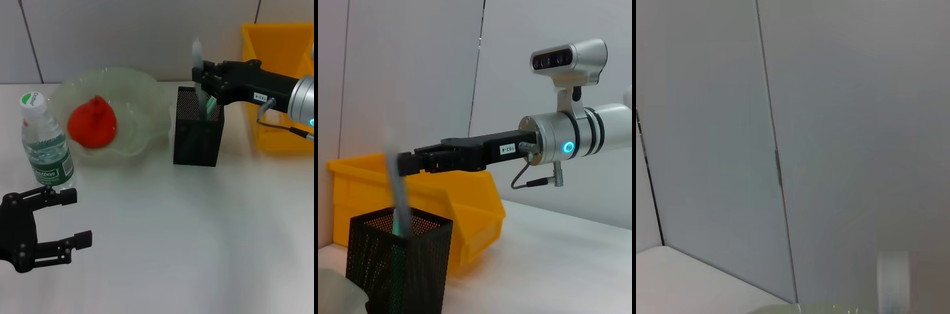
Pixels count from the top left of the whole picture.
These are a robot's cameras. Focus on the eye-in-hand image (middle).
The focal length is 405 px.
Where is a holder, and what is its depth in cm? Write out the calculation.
Position in the image: (401, 268)
Edge pixels: (346, 257), (447, 265)
Apparent span = sqrt((447 - 346)^2 + (265 - 257)^2) = 101 px
Physical span ≈ 9.7 cm
Distance = focal length * physical span / apparent span = 405 * 9.7 / 101 = 38.9 cm
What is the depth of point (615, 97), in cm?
84.4
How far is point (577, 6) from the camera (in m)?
0.840
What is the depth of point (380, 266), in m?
0.374
